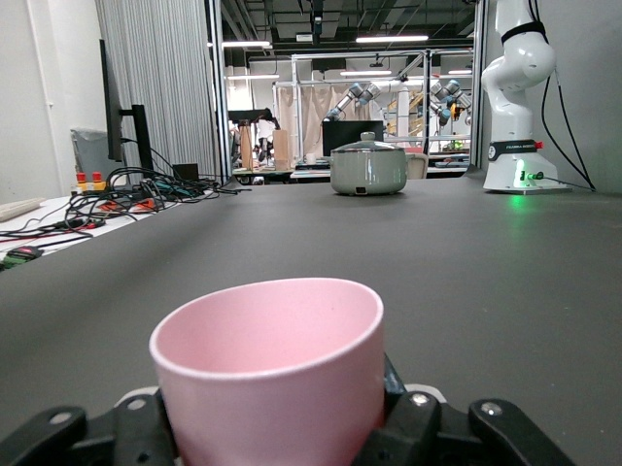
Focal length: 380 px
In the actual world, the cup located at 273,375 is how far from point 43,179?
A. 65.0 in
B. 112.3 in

B.

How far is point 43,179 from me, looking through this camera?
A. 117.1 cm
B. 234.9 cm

B.

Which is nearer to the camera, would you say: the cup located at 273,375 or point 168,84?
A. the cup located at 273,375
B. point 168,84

A.

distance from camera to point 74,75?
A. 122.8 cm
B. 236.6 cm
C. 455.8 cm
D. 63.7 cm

B.

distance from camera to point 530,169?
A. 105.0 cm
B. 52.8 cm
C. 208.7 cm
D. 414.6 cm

A.

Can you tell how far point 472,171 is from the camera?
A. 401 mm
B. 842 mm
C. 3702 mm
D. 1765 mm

D.

